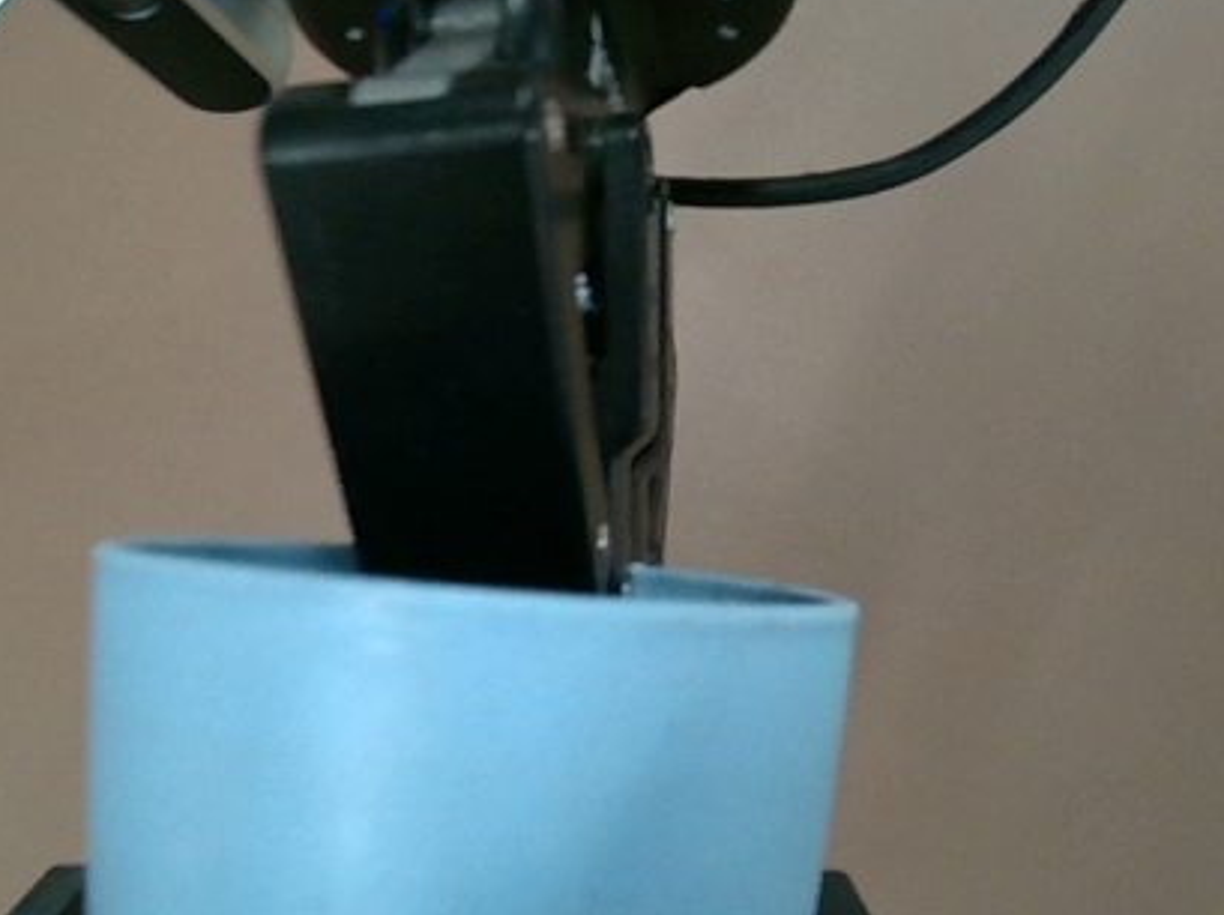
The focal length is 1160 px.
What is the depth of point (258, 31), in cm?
20.2
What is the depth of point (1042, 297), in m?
0.62
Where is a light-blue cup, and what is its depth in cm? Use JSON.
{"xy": [456, 859], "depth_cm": 10.3}
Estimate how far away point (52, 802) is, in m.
0.54
